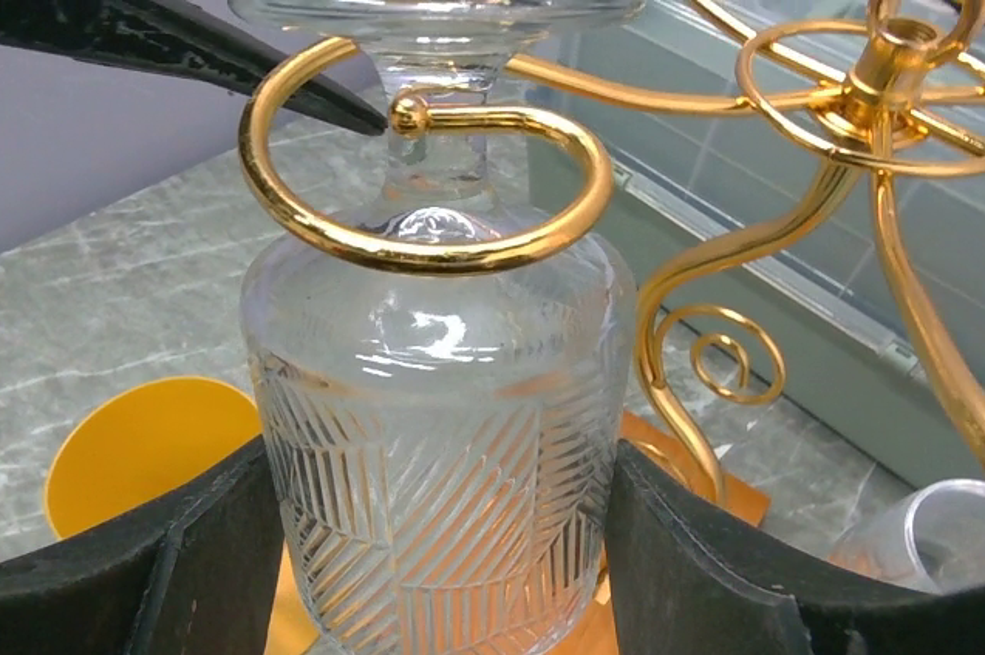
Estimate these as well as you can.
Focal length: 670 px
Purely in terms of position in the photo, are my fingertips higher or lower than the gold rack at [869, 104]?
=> Lower.
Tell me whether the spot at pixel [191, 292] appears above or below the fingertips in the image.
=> Above.
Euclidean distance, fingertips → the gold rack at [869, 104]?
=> Approx. 11 centimeters.
